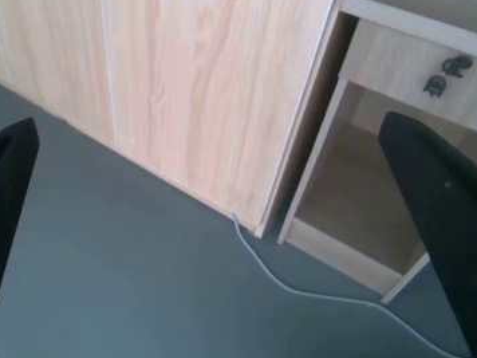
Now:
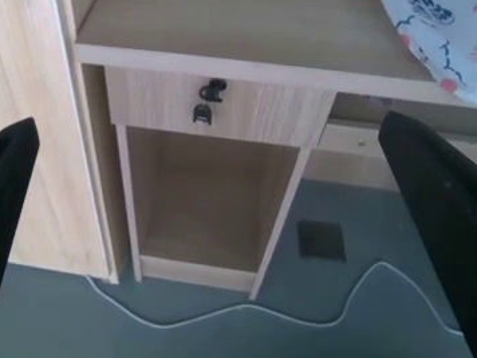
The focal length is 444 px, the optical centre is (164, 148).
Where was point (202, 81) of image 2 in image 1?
[450, 54]
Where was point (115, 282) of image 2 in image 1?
[259, 236]
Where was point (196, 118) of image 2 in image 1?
[426, 88]
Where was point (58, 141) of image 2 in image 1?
[284, 79]
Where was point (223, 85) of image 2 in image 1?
[469, 63]
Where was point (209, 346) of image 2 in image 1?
[330, 324]
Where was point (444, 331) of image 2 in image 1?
out of view
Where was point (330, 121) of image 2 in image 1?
out of view
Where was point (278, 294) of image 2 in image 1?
[415, 307]
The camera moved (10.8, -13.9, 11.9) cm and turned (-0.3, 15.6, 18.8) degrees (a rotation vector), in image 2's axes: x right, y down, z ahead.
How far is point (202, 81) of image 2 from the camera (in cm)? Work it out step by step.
In image 1: (450, 54)
Lens distortion: small
Without the rotation = (450, 54) rotated by (0.3, -15.6, -18.8) degrees = (265, 3)
Parallax in y = 3 - 81 = -78 px
Pixels from centre = 3 - 148 = -145 px
Depth = (focal length · move down - pixels from centre · move ahead) / parallax = (444 · (-13.9) - (-145) · 11.9) / (-78) = (-6171.6 - (-1725.5)) / (-78) = -4446.1 / (-78) = 57.0 cm
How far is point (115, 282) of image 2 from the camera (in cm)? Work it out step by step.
In image 1: (259, 236)
Lens distortion: small
Without the rotation = (259, 236) rotated by (0.3, -15.6, -18.8) degrees = (161, 216)
Parallax in y = 216 - 282 = -66 px
Pixels from centre = 216 - 148 = 68 px
Depth = (focal length · move down - pixels from centre · move ahead) / parallax = (444 · (-13.9) - 68 · 11.9) / (-66) = (-6171.6 - 809.2) / (-66) = -6980.8 / (-66) = 105.8 cm
